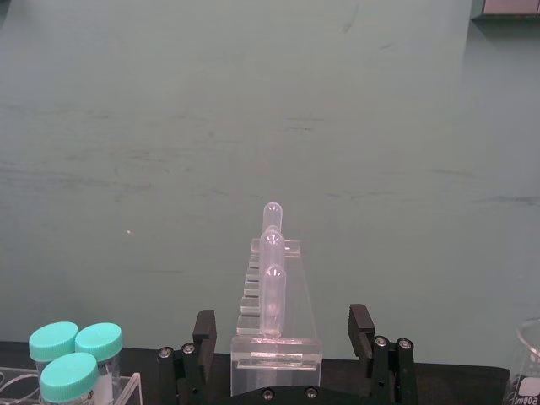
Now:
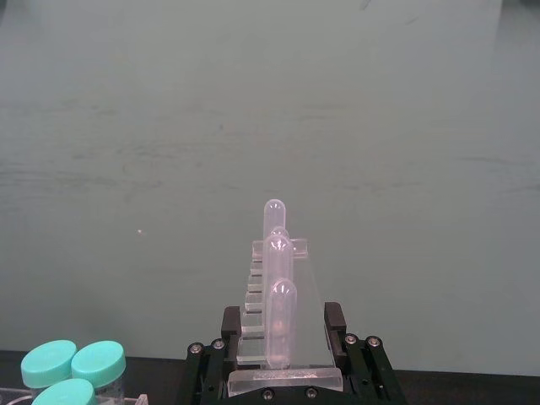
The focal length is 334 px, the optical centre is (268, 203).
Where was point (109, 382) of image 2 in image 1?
[109, 357]
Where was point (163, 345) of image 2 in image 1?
[147, 344]
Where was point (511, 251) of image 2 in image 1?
[477, 257]
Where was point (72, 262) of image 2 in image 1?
[60, 261]
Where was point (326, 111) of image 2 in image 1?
[309, 123]
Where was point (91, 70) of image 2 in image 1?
[88, 76]
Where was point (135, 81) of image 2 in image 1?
[130, 88]
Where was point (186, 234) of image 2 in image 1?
[174, 235]
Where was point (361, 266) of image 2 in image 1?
[340, 269]
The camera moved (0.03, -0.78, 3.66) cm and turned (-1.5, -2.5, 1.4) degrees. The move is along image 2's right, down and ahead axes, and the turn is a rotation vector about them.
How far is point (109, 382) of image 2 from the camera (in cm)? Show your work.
Same point in image 1: (109, 357)
Lens distortion: small
With the camera's turn undone = (109, 357) rotated by (1.5, 2.5, -1.4) degrees = (132, 347)
Disparity in y = 347 - 382 = -35 px
Pixels from centre = 347 - 203 = 144 px
Depth = (focal length * move down - pixels from centre * move ahead) / disparity = (334 * (-0.78) - 144 * 3.66) / (-35) = (-260.52 - 527.04) / (-35) = -787.56 / (-35) = 22.5 cm
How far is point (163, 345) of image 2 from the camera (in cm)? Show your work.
Same point in image 1: (147, 344)
Lens distortion: small
With the camera's turn undone = (147, 344) rotated by (1.5, 2.5, -1.4) degrees = (168, 335)
Disparity in y = 335 - 345 = -10 px
Pixels from centre = 335 - 203 = 132 px
Depth = (focal length * move down - pixels from centre * move ahead) / disparity = (334 * (-0.78) - 132 * 3.66) / (-10) = (-260.52 - 483.12) / (-10) = -743.64 / (-10) = 74.4 cm
